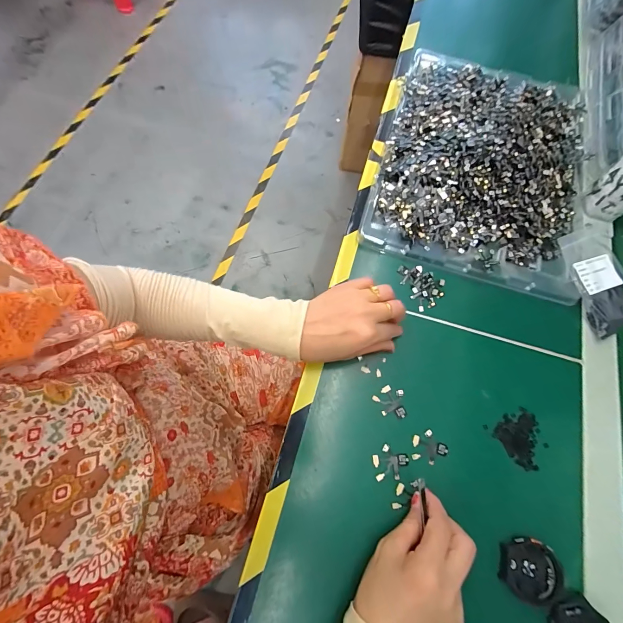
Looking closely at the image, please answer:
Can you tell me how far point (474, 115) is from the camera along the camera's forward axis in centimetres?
44.1

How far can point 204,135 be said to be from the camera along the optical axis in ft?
4.632

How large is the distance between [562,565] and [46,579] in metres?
0.404

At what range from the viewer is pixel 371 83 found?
1.083 meters

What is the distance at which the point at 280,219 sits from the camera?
4.247 feet

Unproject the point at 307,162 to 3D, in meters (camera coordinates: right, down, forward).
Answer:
(-0.018, -0.683, 1.437)

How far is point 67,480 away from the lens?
0.211m

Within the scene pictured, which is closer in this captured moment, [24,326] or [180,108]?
[24,326]

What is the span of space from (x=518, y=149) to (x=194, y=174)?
4.136 ft

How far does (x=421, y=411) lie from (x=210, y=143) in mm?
1482

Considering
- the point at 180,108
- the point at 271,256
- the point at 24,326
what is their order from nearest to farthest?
1. the point at 24,326
2. the point at 271,256
3. the point at 180,108

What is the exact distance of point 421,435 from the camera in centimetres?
32.2

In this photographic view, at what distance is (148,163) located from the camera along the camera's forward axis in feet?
4.387

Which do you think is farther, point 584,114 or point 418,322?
point 584,114

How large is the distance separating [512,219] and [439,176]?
0.108 metres

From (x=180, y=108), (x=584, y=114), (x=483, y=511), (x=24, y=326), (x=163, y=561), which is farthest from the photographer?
(x=180, y=108)

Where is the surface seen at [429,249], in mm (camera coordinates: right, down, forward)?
(145, -77, 384)

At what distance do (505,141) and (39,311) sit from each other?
52.7cm

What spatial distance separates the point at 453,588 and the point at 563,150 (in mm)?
532

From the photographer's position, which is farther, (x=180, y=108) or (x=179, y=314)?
(x=180, y=108)

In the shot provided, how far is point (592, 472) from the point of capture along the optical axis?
1.026ft

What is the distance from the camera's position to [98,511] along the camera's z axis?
0.224 meters

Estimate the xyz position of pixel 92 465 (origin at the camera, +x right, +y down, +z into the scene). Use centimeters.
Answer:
(-15.5, 10.9, 22.2)
